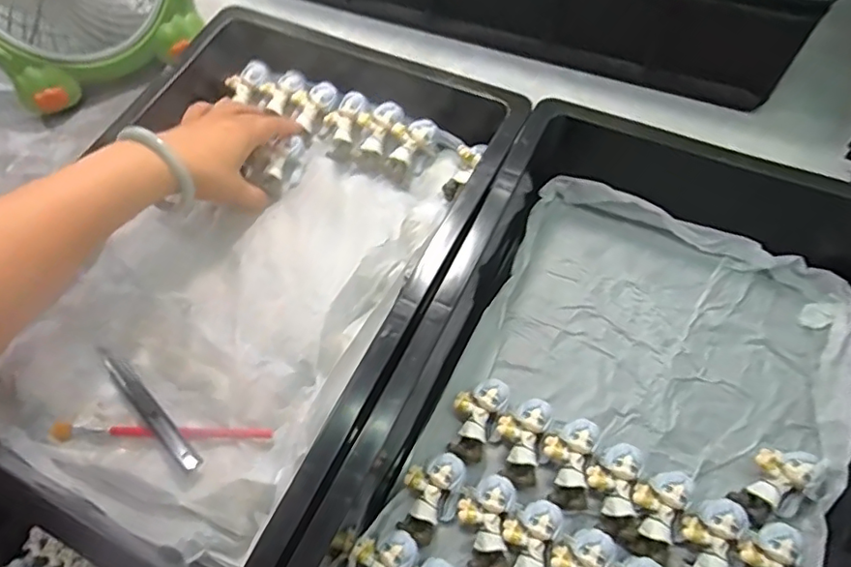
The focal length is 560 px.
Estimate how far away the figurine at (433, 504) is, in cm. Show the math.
Edge pixels: (453, 453), (416, 541)
Actual size across the view: about 6.7 cm
Size in pixels = sqrt((453 - 416)^2 + (541 - 453)^2) = 95 px
Distance = focal length * actual size / size in pixels = 560 * 6.7 / 95 = 39.5 cm
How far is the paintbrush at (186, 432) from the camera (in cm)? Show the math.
Edge pixels: (49, 431), (274, 432)
Actual size across the view: about 16.6 cm
Size in pixels = sqrt((274 - 49)^2 + (432 - 431)^2) = 225 px
Distance = focal length * actual size / size in pixels = 560 * 16.6 / 225 = 41.3 cm
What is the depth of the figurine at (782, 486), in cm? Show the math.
Edge pixels: (797, 451), (753, 525)
Actual size across the view: about 6.0 cm
Size in pixels = sqrt((797 - 753)^2 + (525 - 451)^2) = 86 px
Distance = focal length * actual size / size in pixels = 560 * 6.0 / 86 = 39.1 cm
